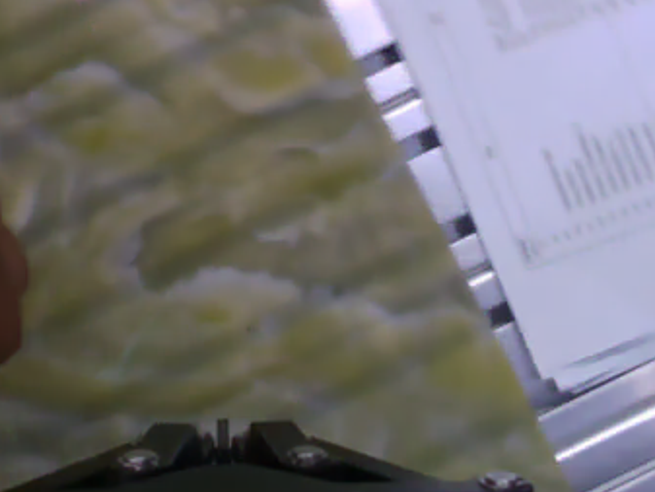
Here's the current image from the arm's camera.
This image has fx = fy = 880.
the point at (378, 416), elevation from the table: 0 mm
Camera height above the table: 376 mm
